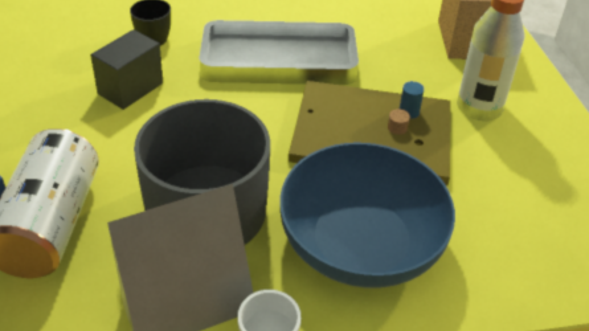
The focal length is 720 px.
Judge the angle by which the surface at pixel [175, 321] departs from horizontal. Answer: 65 degrees
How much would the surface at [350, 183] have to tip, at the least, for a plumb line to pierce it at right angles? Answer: 36 degrees
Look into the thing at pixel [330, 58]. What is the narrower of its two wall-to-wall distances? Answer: 3.0 in
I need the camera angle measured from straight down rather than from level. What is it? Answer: 45 degrees
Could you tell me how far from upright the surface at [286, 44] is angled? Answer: 90 degrees
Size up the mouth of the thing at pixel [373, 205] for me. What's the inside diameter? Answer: 5.7 in
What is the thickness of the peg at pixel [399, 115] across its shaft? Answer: 0.8 in
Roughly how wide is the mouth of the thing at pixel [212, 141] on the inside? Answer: 4.3 in
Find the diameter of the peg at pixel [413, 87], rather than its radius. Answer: 0.9 in
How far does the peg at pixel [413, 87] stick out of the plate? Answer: 1.3 in
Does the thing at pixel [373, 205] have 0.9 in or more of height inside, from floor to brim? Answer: Yes
